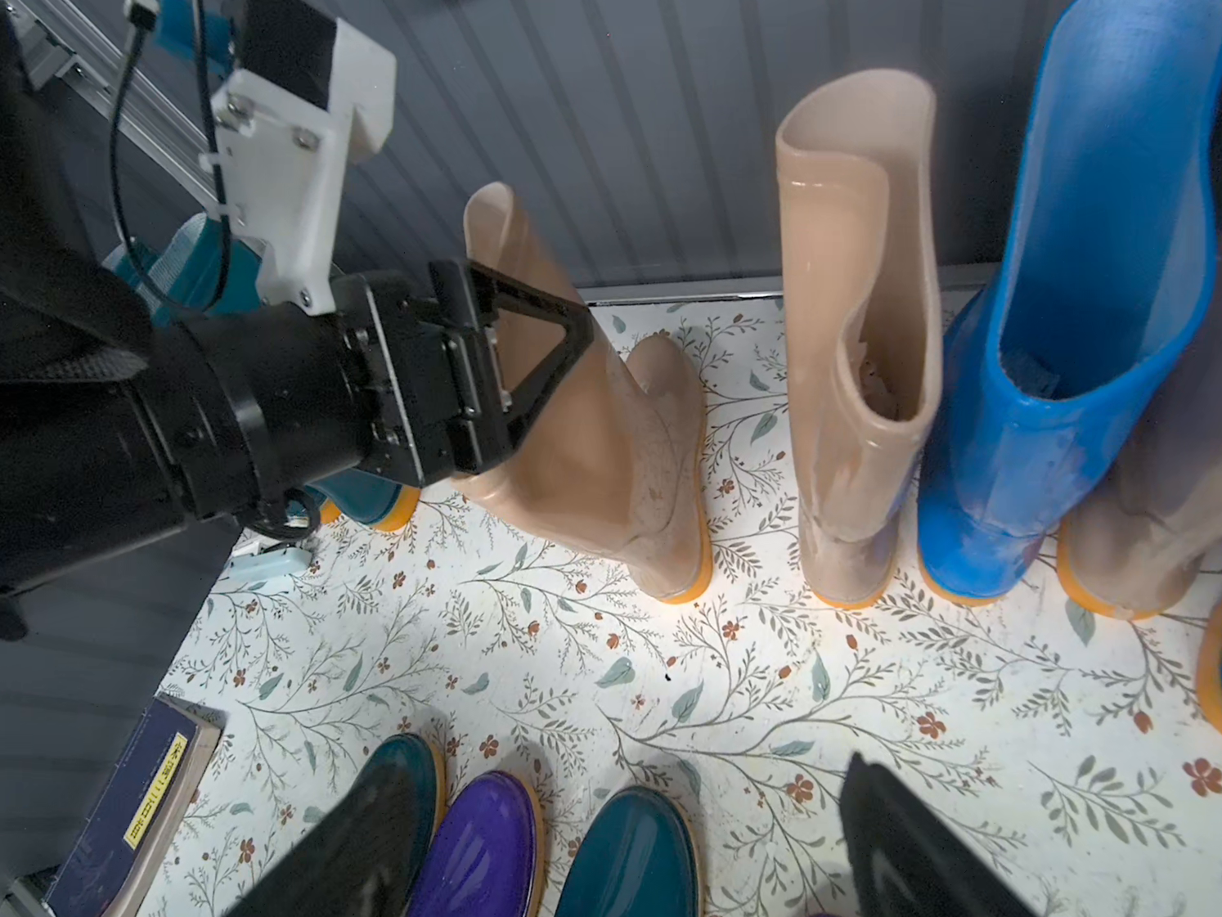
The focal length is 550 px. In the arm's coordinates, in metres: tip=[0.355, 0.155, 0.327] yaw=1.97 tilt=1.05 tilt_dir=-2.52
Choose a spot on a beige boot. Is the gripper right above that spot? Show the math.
Beige boot: at (853, 141)
Going straight down, the gripper lands at: (815, 831)
Gap right in the picture ≈ 0.074 m
Gap up in the picture ≈ 0.213 m
Picture right, in the arm's axes = (cos(yaw), sin(yaw)) = (cos(1.97), sin(1.97)) = (-0.389, 0.921)
Picture up, in the arm's axes = (-sin(yaw), cos(yaw)) = (-0.921, -0.389)
Move = gap right · picture right + gap up · picture up = 0.074 · (-0.389, 0.921) + 0.213 · (-0.921, -0.389) = (-0.225, -0.015) m
New position = tip + move = (0.355, 0.155) + (-0.225, -0.015) = (0.130, 0.140) m
Distance to move = √((-0.225)² + (-0.015)²) = 0.225 m
Lined up (within 0.02 m)? 0.225 ≥ 0.02, so no
